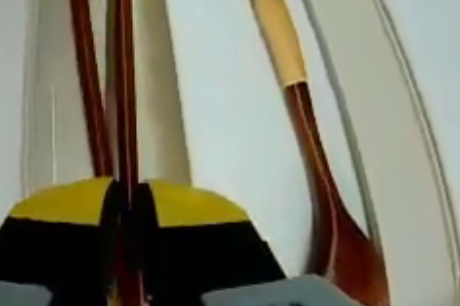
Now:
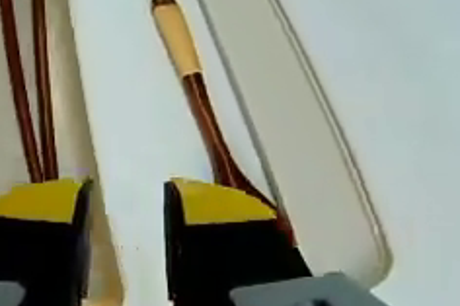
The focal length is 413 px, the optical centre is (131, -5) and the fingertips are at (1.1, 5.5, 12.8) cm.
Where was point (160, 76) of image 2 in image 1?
[260, 80]
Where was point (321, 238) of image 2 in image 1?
[408, 279]
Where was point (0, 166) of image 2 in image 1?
[60, 162]
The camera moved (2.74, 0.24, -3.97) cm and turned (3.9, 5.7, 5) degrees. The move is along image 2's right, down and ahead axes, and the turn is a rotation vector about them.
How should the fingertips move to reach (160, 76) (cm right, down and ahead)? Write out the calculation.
In image 1: (260, 80)
Lens distortion: too large to triangulate
Depth by eye: about 21.2 cm
Right of the camera = (x - centre x) * depth / focal length = (160 - 131) * 21.2 / 413 = 1.5 cm
Down from the camera = (y - centre y) * depth / focal length = (76 - (-5)) * 21.2 / 413 = 4.2 cm
Offset = (right, down, depth) - fingertips = (1.5, 4.2, 21.2) - (1.1, 5.5, 12.8) = (0.4, -1.3, 8.4) cm
Is that point where the fingertips would close? no
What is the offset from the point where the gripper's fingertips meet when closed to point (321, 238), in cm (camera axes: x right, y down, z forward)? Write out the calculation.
In image 1: (408, 279)
Lens distortion: too large to triangulate
Depth by eye: about 16.1 cm
Right of the camera: about 9.4 cm
Down from the camera: about 12.0 cm
Offset = (right, down, depth) - fingertips = (9.4, 12.0, 16.1) - (1.1, 5.5, 12.8) = (8.3, 6.5, 3.3) cm
Is that point where the fingertips would close? no
